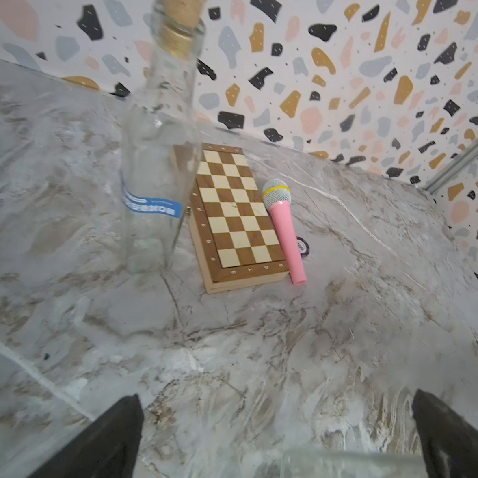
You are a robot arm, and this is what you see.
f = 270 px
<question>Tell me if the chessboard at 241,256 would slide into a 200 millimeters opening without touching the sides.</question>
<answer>Yes.</answer>
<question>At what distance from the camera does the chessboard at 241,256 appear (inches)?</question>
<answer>14.8 inches.</answer>
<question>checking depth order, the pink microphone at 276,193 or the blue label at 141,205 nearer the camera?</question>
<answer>The blue label.</answer>
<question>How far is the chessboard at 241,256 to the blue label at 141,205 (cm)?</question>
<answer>16.1 centimeters.</answer>
